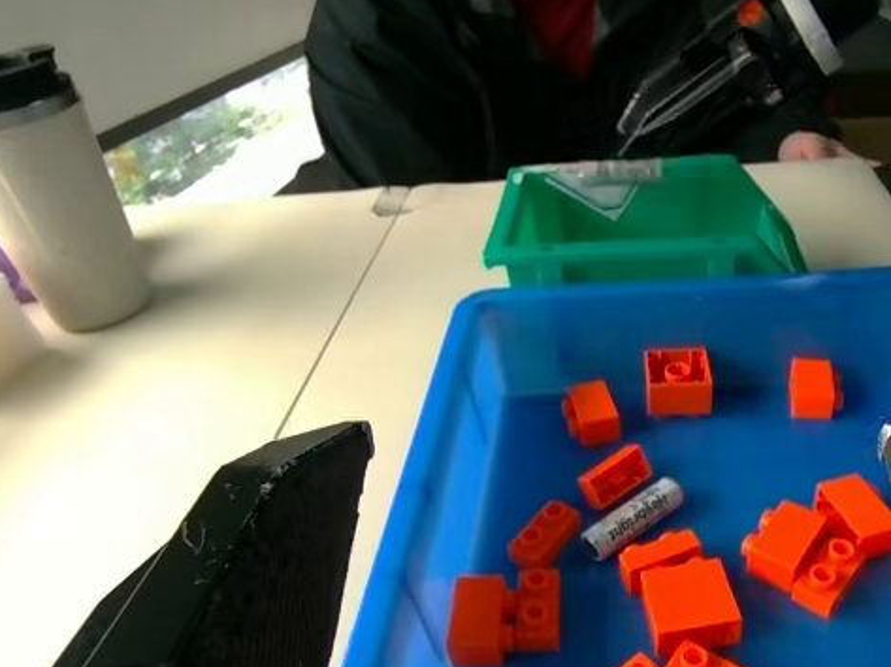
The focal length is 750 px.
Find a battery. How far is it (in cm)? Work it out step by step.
Position in the image: (628, 520)
Endpoints: (585, 550), (681, 487)
Apparent size = √((681 − 585)² + (550 − 487)²) = 115 px
Physical size ≈ 4.7 cm
Distance from the camera = focal length × physical size / apparent size = 750 × 4.7 / 115 = 30.7 cm
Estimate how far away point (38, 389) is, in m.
0.448
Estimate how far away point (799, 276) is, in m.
0.348
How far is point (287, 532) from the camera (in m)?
0.073
